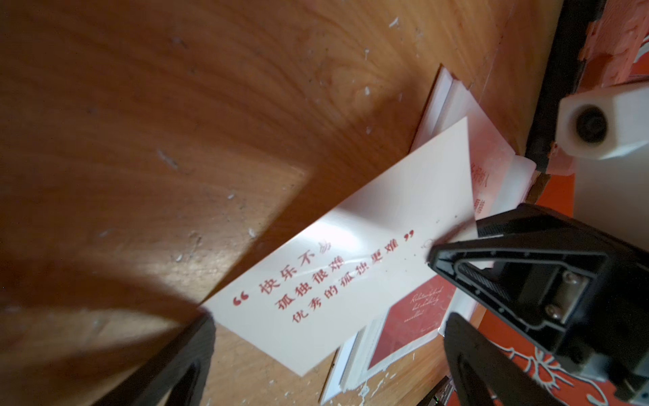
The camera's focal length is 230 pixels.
### Is the spot at pixel 263,176 less than 3.6 centimeters from the camera?
no

### From the camera, how far is the spot at pixel 557,328?
roughly 13.8 centimeters

### In this picture, how far from the camera is the spot at pixel 189,40?
roughly 6.2 centimeters

### Which one is more distant from the lens: the spot at pixel 593,44 or the spot at pixel 469,277?
the spot at pixel 593,44

### closest to cam between the spot at pixel 534,81 and the spot at pixel 523,48?
the spot at pixel 523,48

### Let me check the distance from the spot at pixel 534,81 to the spot at pixel 469,277.
roughly 25.2 centimeters

